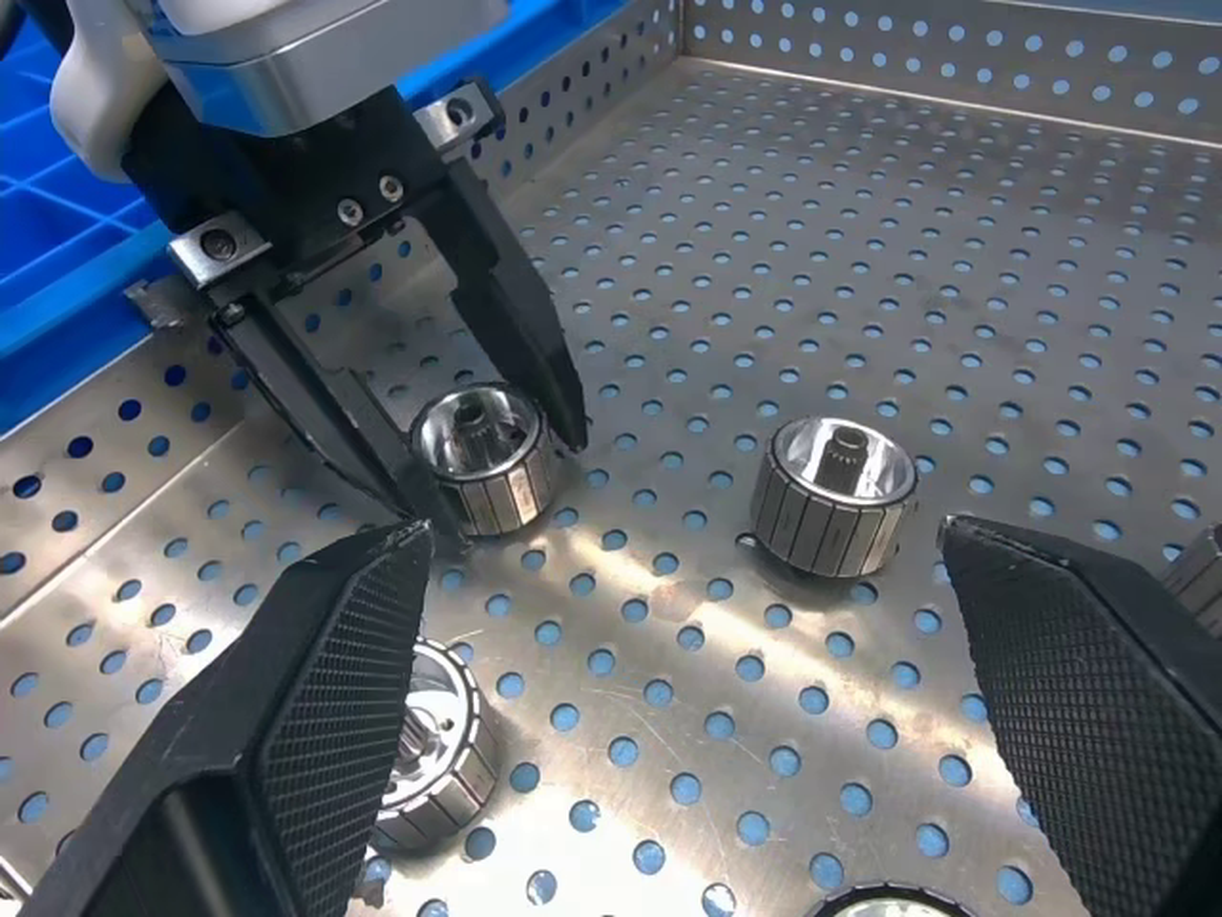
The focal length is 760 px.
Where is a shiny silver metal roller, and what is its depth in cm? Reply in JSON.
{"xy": [833, 497], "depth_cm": 18.0}
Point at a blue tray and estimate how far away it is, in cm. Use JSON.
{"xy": [69, 281], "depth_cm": 20.5}
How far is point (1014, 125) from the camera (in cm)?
34.9
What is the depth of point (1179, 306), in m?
0.267
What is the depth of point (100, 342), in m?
0.210
